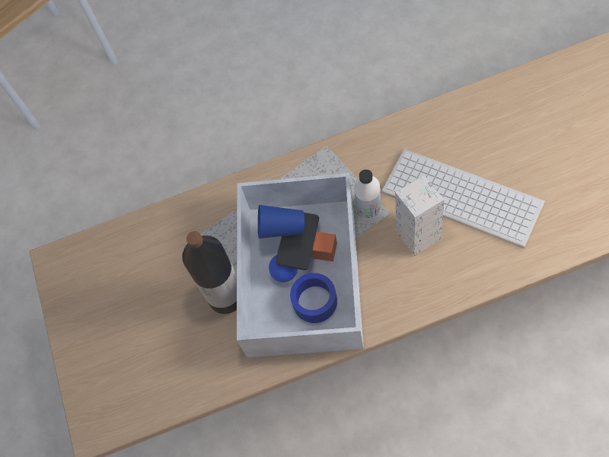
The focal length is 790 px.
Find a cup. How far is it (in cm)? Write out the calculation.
Position in the image: (279, 222)
Edges: (257, 221), (304, 221)
Size in the image = 304 - 257 = 47 px
Real size ≈ 10.5 cm
Distance from the camera = focal length × real size / size in the image = 790 × 10.5 / 47 = 176.5 cm
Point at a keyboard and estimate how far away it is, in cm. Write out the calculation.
Position in the image: (470, 198)
Edges: (392, 169), (534, 224)
Size in the image = √((534 - 392)² + (224 - 169)²) = 152 px
Real size ≈ 35.5 cm
Distance from the camera = focal length × real size / size in the image = 790 × 35.5 / 152 = 184.5 cm
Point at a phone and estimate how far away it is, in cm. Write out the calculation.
Position in the image: (298, 245)
Edges: (281, 236), (313, 243)
Size in the image = √((313 - 281)² + (243 - 236)²) = 33 px
Real size ≈ 7.3 cm
Distance from the camera = focal length × real size / size in the image = 790 × 7.3 / 33 = 174.8 cm
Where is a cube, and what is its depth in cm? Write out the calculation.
Position in the image: (324, 246)
Edges: (323, 259), (326, 233)
Size in the image = √((326 - 323)² + (259 - 233)²) = 26 px
Real size ≈ 6.0 cm
Distance from the camera = focal length × real size / size in the image = 790 × 6.0 / 26 = 182.3 cm
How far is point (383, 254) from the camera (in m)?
1.842
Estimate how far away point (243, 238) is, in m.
1.807
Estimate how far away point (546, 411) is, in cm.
223.8
